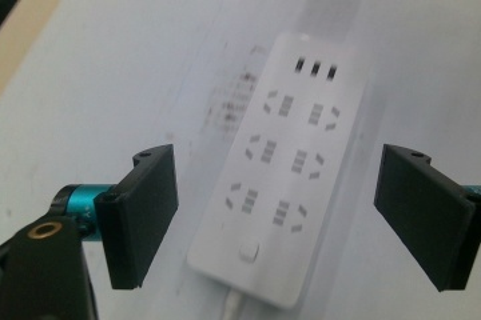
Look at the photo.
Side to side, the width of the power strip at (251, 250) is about 0.08m.
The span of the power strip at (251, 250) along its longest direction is 0.21m.
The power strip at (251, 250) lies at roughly 0.21m from the camera.
